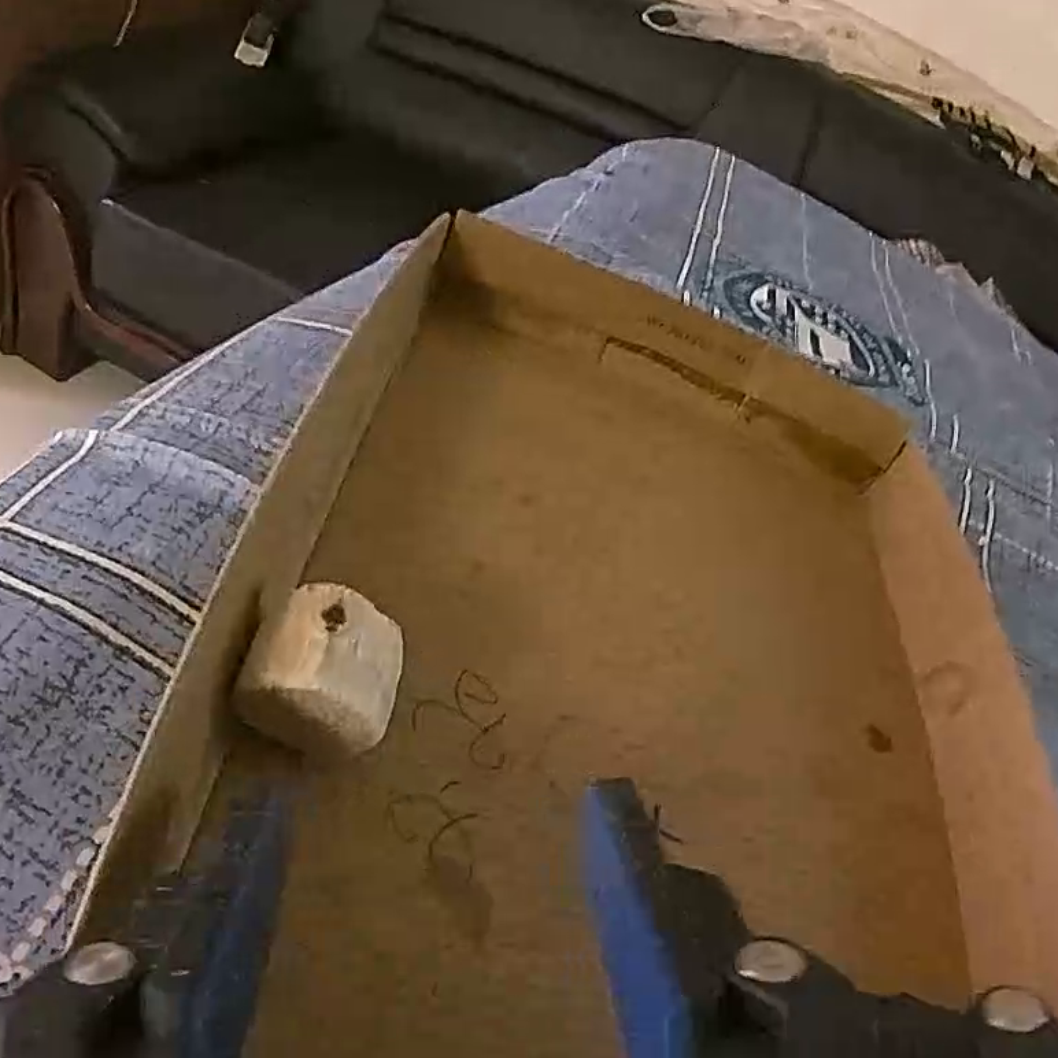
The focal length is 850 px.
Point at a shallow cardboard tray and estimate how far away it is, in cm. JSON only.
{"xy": [918, 535], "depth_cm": 27.0}
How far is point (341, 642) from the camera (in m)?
0.143
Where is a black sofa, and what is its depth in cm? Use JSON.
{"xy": [440, 82], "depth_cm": 129.1}
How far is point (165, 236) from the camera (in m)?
1.064
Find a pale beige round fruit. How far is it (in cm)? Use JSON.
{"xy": [321, 676], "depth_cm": 13.9}
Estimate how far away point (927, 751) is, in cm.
22.1
